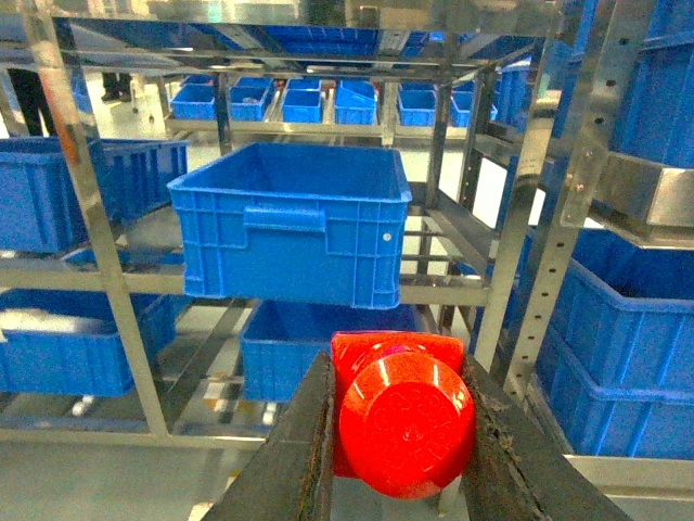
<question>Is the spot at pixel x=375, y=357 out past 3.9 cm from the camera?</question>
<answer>Yes.</answer>
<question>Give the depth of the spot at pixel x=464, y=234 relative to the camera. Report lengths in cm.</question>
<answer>104.7 cm.</answer>
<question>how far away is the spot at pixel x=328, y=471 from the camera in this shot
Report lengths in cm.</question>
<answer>6.5 cm.</answer>
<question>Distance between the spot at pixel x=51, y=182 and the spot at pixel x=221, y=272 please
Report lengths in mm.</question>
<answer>387 mm.</answer>
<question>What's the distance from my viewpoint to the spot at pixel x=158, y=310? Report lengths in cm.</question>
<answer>107.1 cm.</answer>
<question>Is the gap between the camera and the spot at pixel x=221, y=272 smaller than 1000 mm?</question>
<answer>Yes.</answer>
